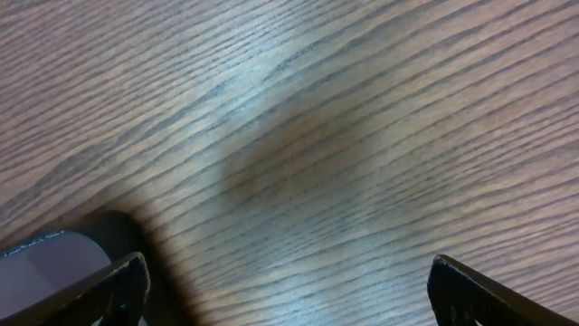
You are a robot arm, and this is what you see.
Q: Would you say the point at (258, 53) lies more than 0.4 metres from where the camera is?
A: No.
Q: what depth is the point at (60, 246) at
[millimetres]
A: About 192 millimetres.
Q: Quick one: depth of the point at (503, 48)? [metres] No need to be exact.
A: About 0.16 metres.
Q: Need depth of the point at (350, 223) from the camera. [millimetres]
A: About 188 millimetres.
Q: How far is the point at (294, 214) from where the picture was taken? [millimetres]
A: About 187 millimetres.
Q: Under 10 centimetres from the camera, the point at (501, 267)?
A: No.
